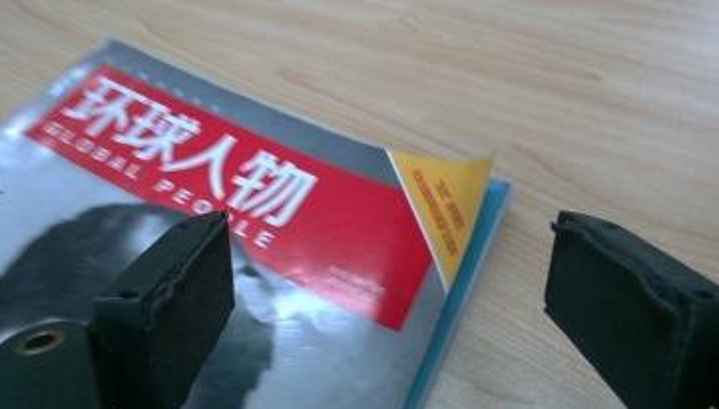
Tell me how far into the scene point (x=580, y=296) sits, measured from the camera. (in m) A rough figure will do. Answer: 0.09
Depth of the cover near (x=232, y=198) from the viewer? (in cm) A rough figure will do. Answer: 17
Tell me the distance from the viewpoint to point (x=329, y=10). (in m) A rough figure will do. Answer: 0.24
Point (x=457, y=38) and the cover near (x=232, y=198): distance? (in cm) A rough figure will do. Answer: 14
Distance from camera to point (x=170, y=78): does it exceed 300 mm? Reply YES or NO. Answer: NO.
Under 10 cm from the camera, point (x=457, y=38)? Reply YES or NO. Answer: NO.
